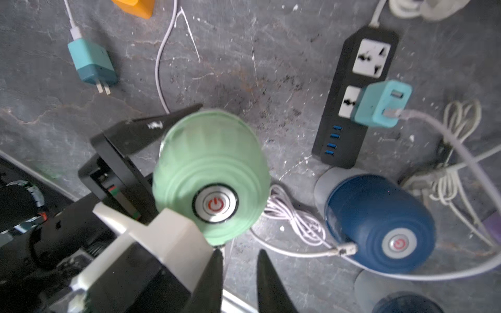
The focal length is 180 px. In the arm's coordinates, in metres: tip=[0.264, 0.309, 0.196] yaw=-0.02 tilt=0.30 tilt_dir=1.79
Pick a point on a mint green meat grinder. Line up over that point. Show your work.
Mint green meat grinder: pixel (211, 173)
Where the gripper would land: (245, 230)
Gap right in the picture ~ -0.019 m
Gap up in the picture ~ 0.040 m
Picture right, in the arm's axes = (cos(yaw), sin(yaw)) = (cos(-0.02), sin(-0.02)) = (1.000, -0.020)
Picture up, in the arm's axes = (-sin(yaw), cos(yaw)) = (0.020, 1.000)
Move = gap right * picture right + gap up * picture up = -0.019 * (1.000, -0.020) + 0.040 * (0.020, 1.000) = (-0.018, 0.040) m
New position = tip + move = (0.264, 0.309) + (-0.018, 0.040) = (0.246, 0.349) m
Length of the move = sqrt((-0.018)**2 + 0.040**2) = 0.044 m
Lined up before moving (within 0.02 m)? 0.044 >= 0.02, so no
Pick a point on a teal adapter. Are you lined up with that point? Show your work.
Teal adapter: pixel (380, 104)
Where the gripper would land: (245, 230)
Gap right in the picture ~ 0.131 m
Gap up in the picture ~ 0.086 m
Picture right, in the arm's axes = (cos(yaw), sin(yaw)) = (cos(-0.02), sin(-0.02)) = (1.000, -0.020)
Picture up, in the arm's axes = (-sin(yaw), cos(yaw)) = (0.020, 1.000)
Move = gap right * picture right + gap up * picture up = 0.131 * (1.000, -0.020) + 0.086 * (0.020, 1.000) = (0.133, 0.083) m
New position = tip + move = (0.264, 0.309) + (0.133, 0.083) = (0.397, 0.392) m
Length of the move = sqrt(0.133**2 + 0.083**2) = 0.157 m
Lined up (within 0.02 m)? 0.157 >= 0.02, so no
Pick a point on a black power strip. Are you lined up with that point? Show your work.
Black power strip: pixel (349, 106)
Where the gripper would land: (245, 230)
Gap right in the picture ~ 0.123 m
Gap up in the picture ~ 0.088 m
Picture right, in the arm's axes = (cos(yaw), sin(yaw)) = (cos(-0.02), sin(-0.02)) = (1.000, -0.020)
Picture up, in the arm's axes = (-sin(yaw), cos(yaw)) = (0.020, 1.000)
Move = gap right * picture right + gap up * picture up = 0.123 * (1.000, -0.020) + 0.088 * (0.020, 1.000) = (0.125, 0.086) m
New position = tip + move = (0.264, 0.309) + (0.125, 0.086) = (0.389, 0.395) m
Length of the move = sqrt(0.125**2 + 0.086**2) = 0.152 m
Lined up (within 0.02 m)? 0.152 >= 0.02, so no
